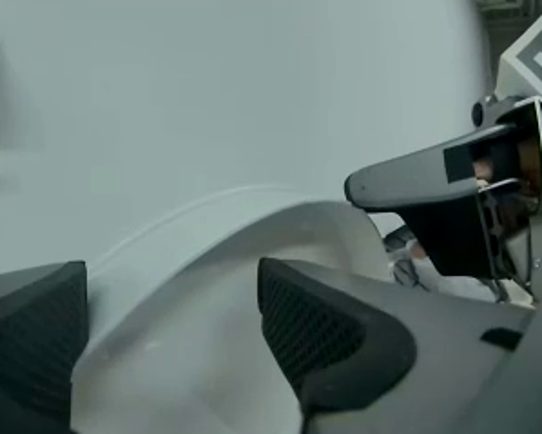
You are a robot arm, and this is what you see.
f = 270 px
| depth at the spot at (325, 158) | 610 mm. |
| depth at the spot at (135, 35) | 256 mm. |
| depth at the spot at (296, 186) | 564 mm. |
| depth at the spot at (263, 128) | 456 mm. |
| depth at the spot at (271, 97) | 447 mm. |
